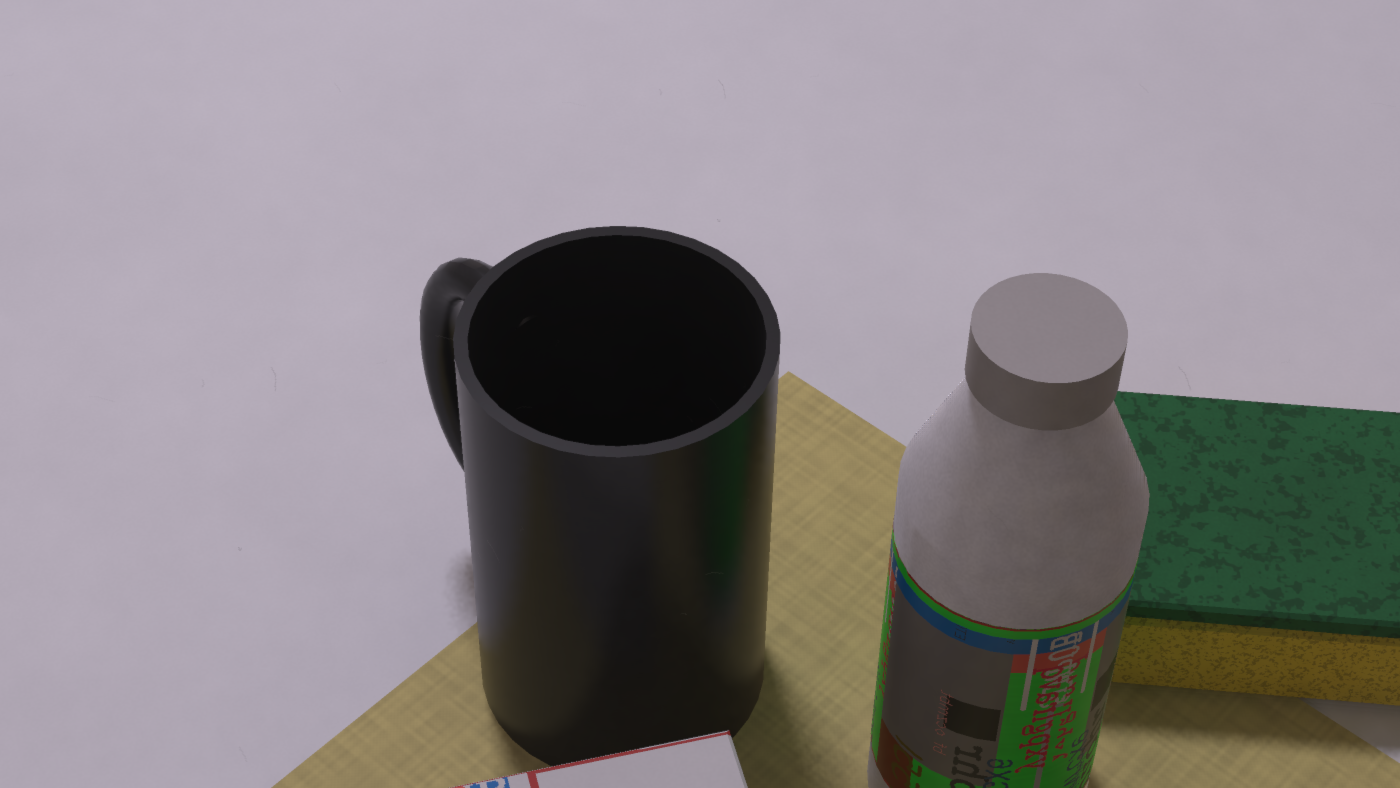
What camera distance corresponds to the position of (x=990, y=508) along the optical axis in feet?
1.565

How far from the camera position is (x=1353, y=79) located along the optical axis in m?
0.757

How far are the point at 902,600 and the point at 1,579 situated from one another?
0.791 ft

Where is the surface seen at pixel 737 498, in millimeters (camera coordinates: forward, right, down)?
(517, 8, 22)

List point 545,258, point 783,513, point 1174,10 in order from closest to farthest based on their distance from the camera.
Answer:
1. point 545,258
2. point 783,513
3. point 1174,10

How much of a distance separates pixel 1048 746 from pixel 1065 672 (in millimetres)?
26

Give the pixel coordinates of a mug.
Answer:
[611,534]

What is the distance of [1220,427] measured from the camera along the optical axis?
1.998 ft

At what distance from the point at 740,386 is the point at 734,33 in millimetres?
247

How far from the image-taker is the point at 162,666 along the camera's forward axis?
0.594m

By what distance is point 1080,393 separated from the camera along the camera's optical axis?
45.9 cm

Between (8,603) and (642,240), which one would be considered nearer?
(642,240)

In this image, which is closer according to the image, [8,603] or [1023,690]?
[1023,690]

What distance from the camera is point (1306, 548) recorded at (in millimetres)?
582

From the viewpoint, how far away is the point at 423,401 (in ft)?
2.155

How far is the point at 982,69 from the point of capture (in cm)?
75.8

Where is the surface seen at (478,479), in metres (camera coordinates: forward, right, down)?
(0.520, -0.047, 0.018)

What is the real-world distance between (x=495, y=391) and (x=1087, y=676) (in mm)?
145
